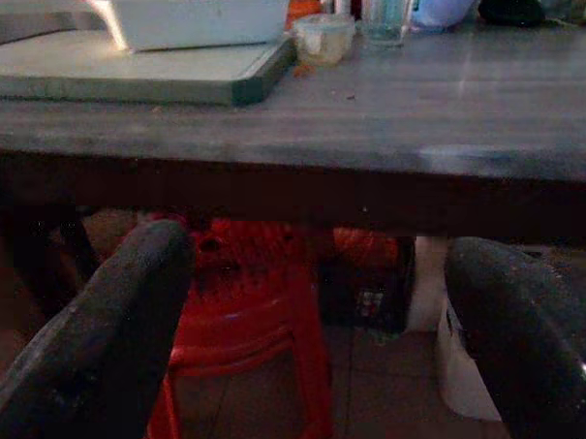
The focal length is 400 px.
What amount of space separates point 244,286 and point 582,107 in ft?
1.407

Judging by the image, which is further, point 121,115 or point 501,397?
point 121,115

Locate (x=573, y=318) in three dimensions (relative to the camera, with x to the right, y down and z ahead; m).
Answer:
(0.046, 0.016, 0.063)

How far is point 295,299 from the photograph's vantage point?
566 mm

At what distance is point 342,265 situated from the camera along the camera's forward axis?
3.189ft

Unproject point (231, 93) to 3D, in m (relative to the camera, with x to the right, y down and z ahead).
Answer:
(-0.053, -0.109, 0.339)

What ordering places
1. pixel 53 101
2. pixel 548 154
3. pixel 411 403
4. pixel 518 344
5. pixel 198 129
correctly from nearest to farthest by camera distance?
1. pixel 518 344
2. pixel 548 154
3. pixel 198 129
4. pixel 53 101
5. pixel 411 403

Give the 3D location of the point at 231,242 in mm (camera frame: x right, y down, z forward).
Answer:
(-99, 37, 627)

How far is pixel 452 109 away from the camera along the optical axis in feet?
1.092

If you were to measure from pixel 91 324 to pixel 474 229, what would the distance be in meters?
0.290

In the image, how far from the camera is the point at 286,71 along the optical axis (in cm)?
45.1

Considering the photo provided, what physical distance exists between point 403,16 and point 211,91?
0.333 meters

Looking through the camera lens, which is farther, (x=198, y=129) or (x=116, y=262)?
(x=198, y=129)

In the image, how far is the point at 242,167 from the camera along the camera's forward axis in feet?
0.958

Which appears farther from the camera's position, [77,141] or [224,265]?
[224,265]

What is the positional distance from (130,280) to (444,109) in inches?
12.77

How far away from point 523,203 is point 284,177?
6.67 inches

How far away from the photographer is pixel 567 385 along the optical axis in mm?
58

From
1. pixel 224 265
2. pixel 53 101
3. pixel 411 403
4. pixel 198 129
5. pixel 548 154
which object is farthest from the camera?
pixel 411 403

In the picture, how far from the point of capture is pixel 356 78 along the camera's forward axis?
434 millimetres

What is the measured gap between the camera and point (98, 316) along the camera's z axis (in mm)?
64

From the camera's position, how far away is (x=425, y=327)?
3.241 ft

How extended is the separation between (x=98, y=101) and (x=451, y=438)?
34.85 inches
